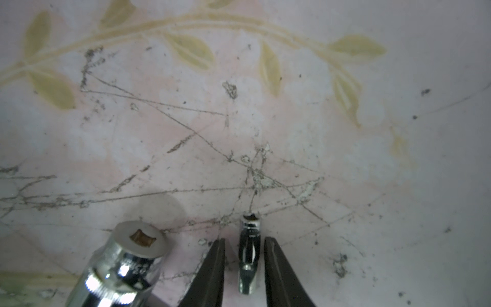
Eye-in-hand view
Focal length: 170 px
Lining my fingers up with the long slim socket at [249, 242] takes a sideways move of 0.3 cm to the right.
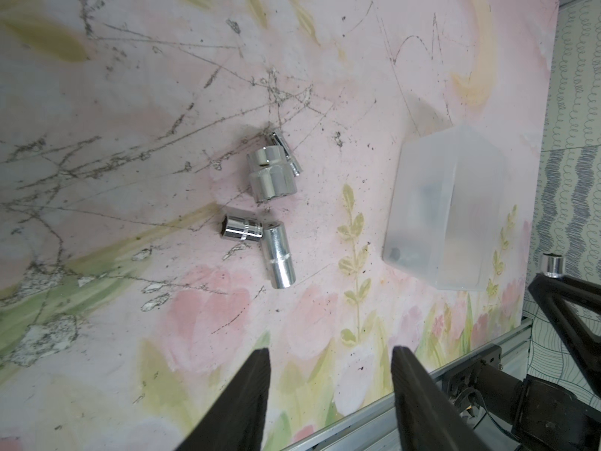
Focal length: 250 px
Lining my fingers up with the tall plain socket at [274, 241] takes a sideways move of 4.2 cm to the left.
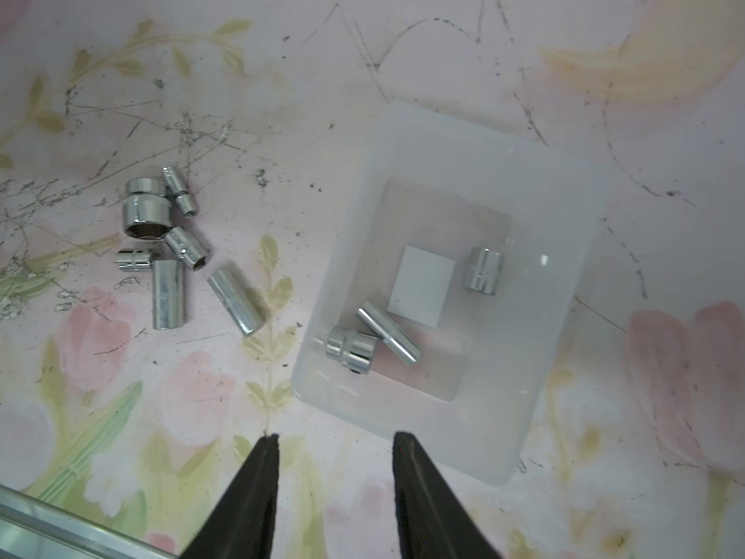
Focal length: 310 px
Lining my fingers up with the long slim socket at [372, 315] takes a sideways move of 2.5 cm to the right.
